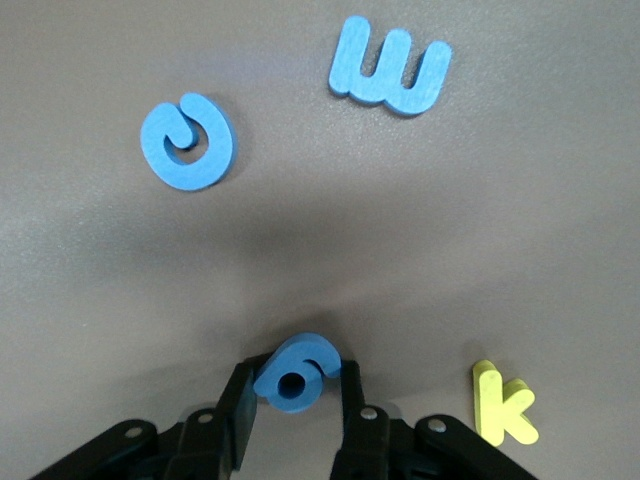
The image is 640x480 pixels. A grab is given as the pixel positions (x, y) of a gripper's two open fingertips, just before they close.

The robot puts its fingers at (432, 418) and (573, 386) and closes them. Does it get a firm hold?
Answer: Yes

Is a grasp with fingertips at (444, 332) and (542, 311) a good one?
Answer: No

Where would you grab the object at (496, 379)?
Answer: [[445, 409], [557, 390]]

